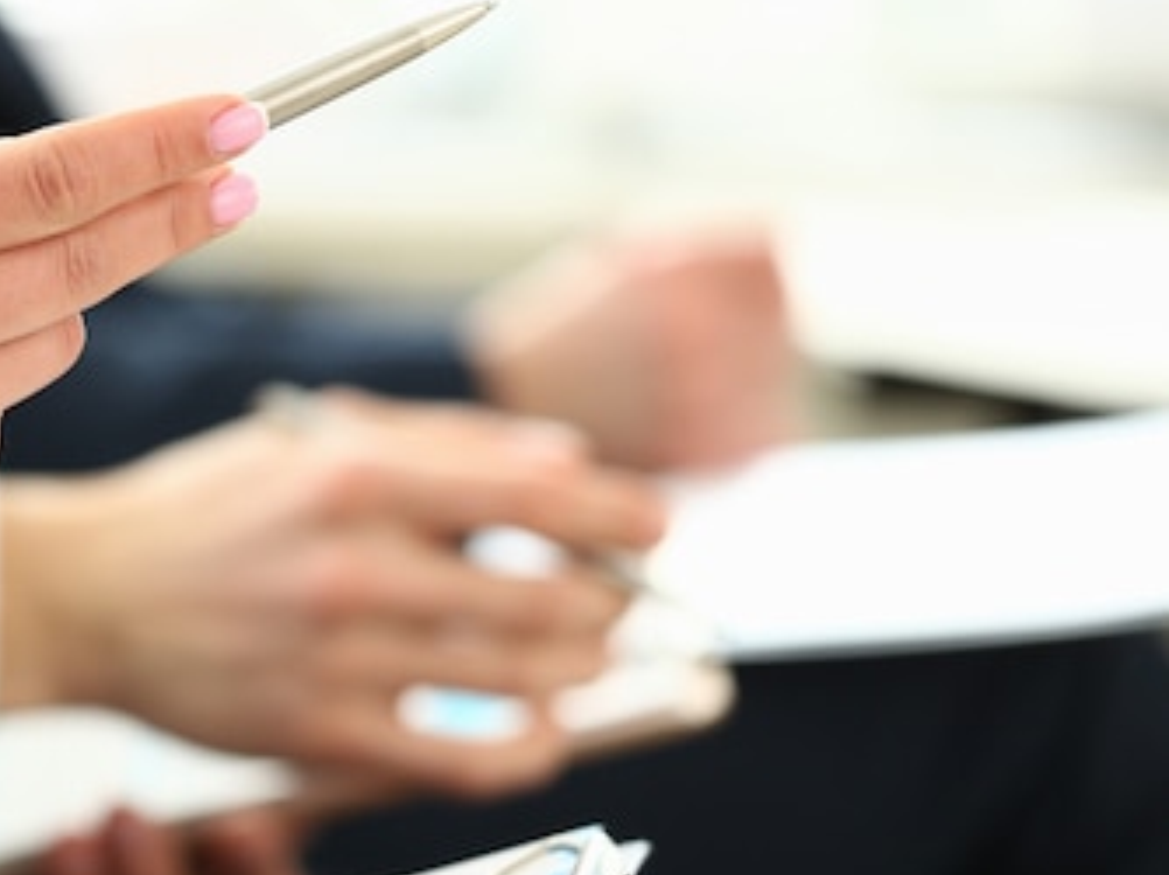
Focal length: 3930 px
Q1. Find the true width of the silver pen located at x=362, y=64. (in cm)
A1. 0.8 cm

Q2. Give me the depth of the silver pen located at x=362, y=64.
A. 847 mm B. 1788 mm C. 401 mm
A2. A

